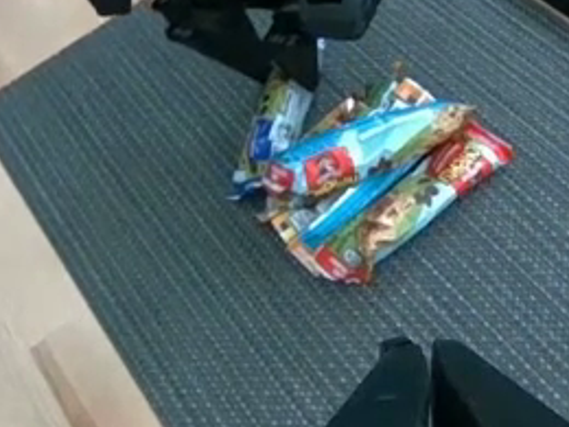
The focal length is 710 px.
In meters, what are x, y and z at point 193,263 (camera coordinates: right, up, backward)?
(-0.053, -0.031, -0.440)

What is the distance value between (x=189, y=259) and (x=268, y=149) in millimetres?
82

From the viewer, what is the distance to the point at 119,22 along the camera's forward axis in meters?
0.576

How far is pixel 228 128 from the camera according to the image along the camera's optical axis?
0.491 meters

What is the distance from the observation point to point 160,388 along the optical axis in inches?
15.79

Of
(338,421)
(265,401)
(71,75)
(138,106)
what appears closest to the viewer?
(338,421)

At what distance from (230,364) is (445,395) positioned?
0.322m

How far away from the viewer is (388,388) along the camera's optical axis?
0.084 metres

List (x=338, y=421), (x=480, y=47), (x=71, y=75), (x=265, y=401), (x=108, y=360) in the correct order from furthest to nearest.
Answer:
(x=71, y=75), (x=480, y=47), (x=108, y=360), (x=265, y=401), (x=338, y=421)

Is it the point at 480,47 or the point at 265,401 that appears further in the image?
the point at 480,47

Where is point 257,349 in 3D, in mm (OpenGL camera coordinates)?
(-14, -76, -398)

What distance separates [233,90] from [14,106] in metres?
0.169

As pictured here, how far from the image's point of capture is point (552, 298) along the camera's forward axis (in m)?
0.366

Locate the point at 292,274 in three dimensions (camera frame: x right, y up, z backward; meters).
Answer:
(0.005, -0.036, -0.418)

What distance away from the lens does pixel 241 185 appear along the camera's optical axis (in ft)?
1.472

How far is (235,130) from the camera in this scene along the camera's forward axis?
48.9cm

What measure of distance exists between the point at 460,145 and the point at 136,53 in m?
0.268

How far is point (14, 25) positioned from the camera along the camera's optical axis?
608 mm

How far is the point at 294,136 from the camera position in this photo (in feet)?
1.501

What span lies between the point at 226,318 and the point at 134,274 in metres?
0.071

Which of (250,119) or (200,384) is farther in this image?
(250,119)

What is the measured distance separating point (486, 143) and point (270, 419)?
19.9 cm

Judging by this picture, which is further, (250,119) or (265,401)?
(250,119)
